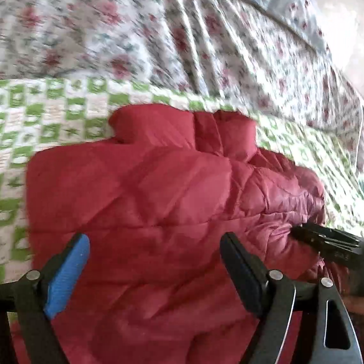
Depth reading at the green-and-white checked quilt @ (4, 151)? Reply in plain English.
It's roughly 21.5 centimetres from the lens.
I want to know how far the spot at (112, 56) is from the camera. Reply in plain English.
I'd say 28.1 centimetres.
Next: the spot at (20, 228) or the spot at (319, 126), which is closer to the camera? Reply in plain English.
The spot at (20, 228), it seems.
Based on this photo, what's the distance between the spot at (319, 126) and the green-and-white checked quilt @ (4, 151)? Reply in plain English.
Just about 92.0 centimetres.
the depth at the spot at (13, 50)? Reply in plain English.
It's about 19.2 centimetres away.
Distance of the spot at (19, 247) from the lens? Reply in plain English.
The depth is 15.4 centimetres.
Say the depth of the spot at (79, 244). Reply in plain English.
9.4 centimetres or so.
